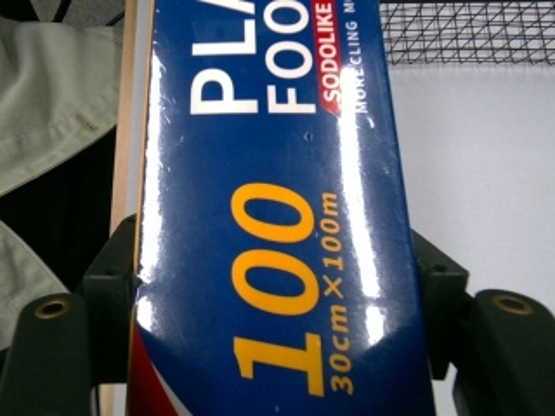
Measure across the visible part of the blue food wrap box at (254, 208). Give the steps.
Actual span ≈ 5.8 cm
Endpoints: (141, 208), (406, 208)
Apparent span = 406 - 141 = 265 px
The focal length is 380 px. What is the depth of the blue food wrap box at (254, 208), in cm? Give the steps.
Depth = focal length * actual span / apparent span = 380 * 5.8 / 265 = 8.3 cm
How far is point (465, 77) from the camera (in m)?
0.294
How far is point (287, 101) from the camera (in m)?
0.091
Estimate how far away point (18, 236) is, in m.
0.311
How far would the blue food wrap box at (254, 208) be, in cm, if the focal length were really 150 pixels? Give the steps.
Depth = focal length * actual span / apparent span = 150 * 5.8 / 265 = 3.3 cm
